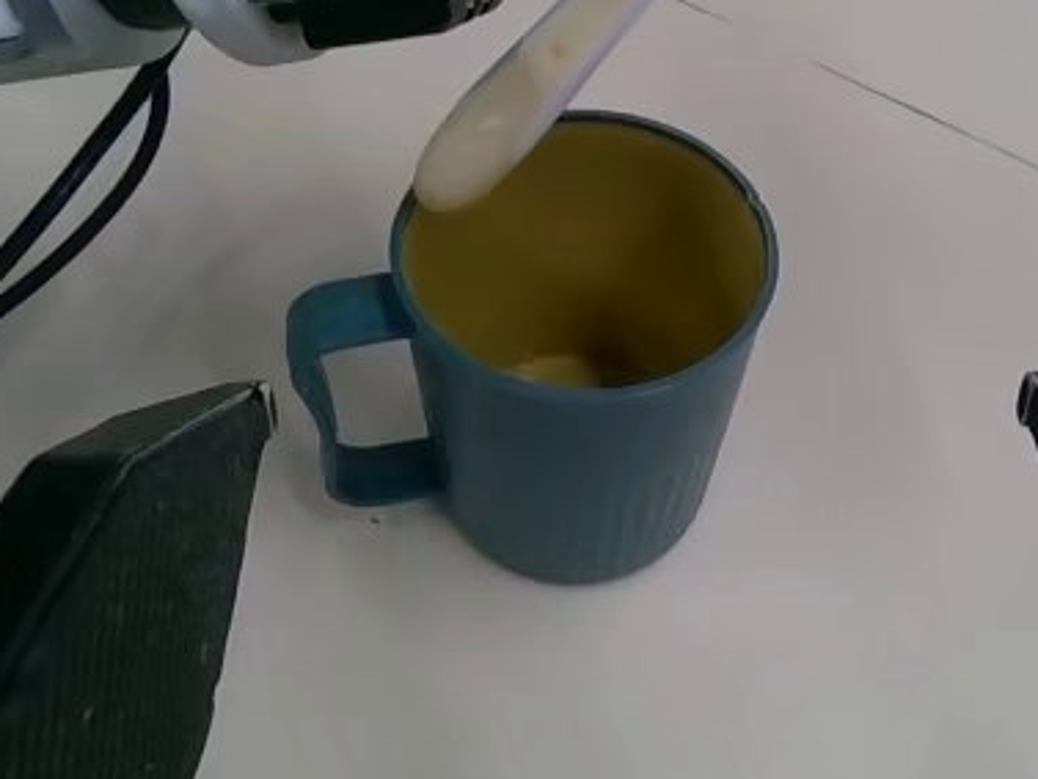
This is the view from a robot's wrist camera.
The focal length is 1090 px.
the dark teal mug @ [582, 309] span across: 3.0in
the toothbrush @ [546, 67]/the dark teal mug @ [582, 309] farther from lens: The dark teal mug
